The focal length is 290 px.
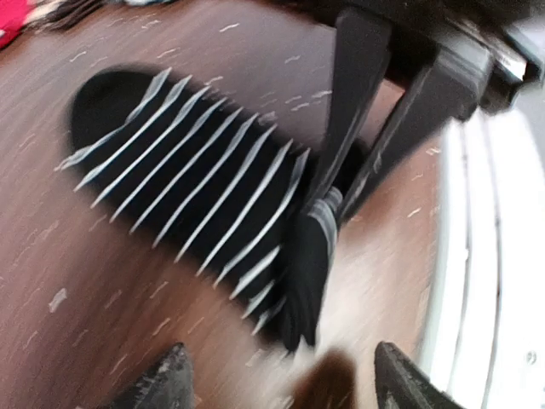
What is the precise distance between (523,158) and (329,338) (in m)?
0.248

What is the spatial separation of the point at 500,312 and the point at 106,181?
228 millimetres

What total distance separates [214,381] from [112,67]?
0.203 m

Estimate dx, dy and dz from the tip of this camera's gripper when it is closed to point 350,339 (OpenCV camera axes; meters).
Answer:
(0.029, 0.002, 0.018)

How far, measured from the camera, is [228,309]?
10.9 centimetres

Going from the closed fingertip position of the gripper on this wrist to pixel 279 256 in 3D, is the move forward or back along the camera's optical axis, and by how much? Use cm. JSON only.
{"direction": "forward", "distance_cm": 2.8}

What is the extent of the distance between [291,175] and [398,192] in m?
0.062

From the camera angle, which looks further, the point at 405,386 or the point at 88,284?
the point at 88,284

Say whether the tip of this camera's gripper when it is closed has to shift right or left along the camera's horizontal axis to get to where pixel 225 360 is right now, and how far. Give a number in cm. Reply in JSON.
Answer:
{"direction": "left", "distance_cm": 2.2}

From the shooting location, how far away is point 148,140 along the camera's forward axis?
0.137 m

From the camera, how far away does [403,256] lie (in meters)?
0.134

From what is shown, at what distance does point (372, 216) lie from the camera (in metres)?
0.141

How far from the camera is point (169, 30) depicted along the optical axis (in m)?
0.191

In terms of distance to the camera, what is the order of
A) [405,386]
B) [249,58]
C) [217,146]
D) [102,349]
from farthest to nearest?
[249,58], [217,146], [102,349], [405,386]

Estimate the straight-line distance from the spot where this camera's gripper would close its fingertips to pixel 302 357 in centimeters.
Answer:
1.6

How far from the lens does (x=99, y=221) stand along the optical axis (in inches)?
4.52

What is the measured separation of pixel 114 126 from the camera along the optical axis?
5.42 inches

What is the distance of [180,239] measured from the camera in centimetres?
11.8

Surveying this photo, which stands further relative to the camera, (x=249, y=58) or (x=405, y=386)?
(x=249, y=58)

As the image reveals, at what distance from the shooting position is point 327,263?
0.379ft

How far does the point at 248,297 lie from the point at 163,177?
0.069m

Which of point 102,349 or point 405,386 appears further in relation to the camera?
point 102,349

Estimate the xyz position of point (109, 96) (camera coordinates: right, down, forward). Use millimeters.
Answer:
(-106, -72, 146)

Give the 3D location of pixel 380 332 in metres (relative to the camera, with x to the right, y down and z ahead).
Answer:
(0.044, 0.053, 0.115)

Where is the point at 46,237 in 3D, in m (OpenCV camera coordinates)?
(-0.112, 0.012, 0.105)

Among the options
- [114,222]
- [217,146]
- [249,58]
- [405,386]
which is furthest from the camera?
[249,58]
